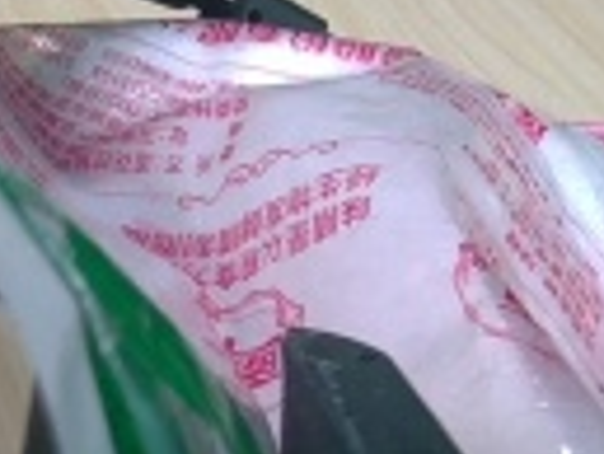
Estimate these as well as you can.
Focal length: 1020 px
Find the real distance, not the image one, between the spot at (353,16) and the spot at (128,63). (in millimeters) Tell me briefly.
=> Looks like 295 millimetres.
What distance separates the spot at (95,11) from the spot at (128,100)? (in millimeters) Tell me briefly.
=> Just about 277 millimetres.
Based on this photo, what's the distance between the spot at (587,11) and the spot at (316,63)? (in millimeters) Tell me briefly.
=> roughly 340 millimetres
Depth estimate for the spot at (316,63), please. (in millimeters) Tell me briefly.
=> It's 159 millimetres away.
Compare the depth of the spot at (128,100) and the spot at (95,11). Which is farther? Tell me briefly.
=> I'd go with the spot at (95,11).
Depth of the spot at (128,63) from the viewer? (in millimeters) Tell me briefly.
=> Roughly 158 millimetres.
